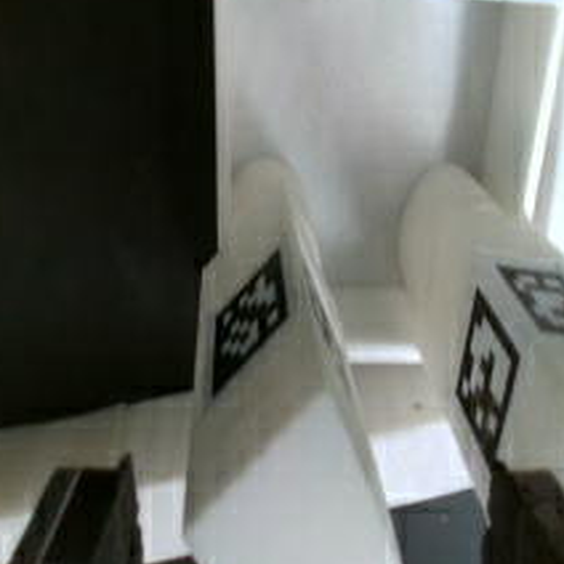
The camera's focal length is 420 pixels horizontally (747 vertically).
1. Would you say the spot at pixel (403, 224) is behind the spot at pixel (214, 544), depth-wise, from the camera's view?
yes
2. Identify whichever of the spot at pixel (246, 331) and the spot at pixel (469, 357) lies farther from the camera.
the spot at pixel (469, 357)
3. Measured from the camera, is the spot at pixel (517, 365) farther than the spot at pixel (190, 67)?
no
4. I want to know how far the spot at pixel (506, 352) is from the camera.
10.7 cm
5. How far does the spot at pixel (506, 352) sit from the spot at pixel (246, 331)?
6.6 cm
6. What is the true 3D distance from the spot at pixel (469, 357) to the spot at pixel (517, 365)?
2.0 cm
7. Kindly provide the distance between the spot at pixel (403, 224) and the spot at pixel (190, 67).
8.5 cm
